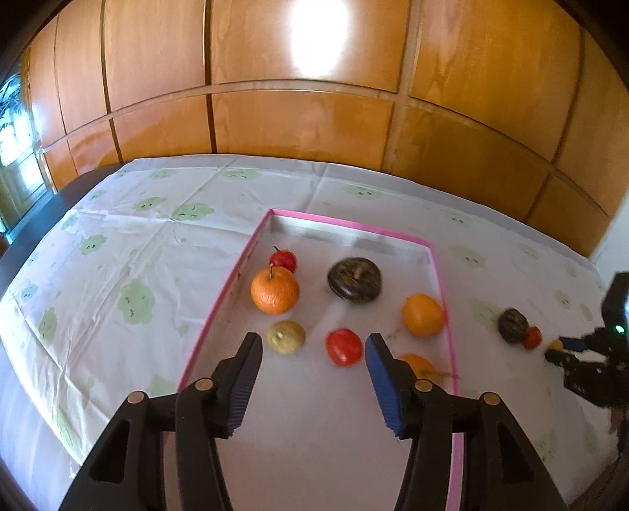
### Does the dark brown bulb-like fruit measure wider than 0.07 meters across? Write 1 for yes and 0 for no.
0

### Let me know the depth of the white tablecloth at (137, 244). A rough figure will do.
Looks like 0.26 meters.

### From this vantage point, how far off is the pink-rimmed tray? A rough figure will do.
The camera is 0.19 meters from the pink-rimmed tray.

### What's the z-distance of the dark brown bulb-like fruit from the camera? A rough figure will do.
Approximately 0.20 meters.

